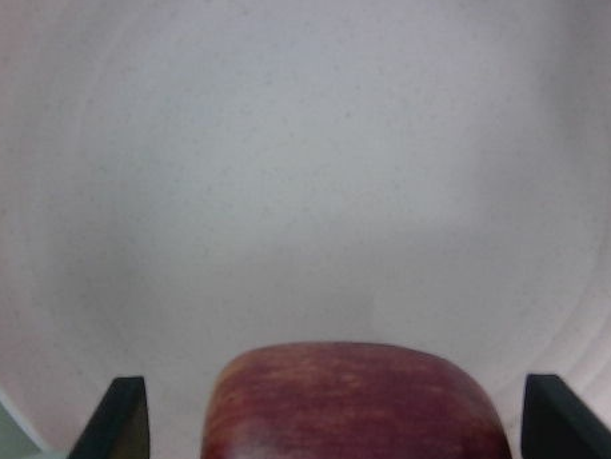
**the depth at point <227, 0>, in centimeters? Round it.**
15 centimeters

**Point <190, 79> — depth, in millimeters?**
159 millimeters

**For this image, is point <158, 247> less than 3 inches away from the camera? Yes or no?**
no

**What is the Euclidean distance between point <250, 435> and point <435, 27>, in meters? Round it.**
0.10 meters

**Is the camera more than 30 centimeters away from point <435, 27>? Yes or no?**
no

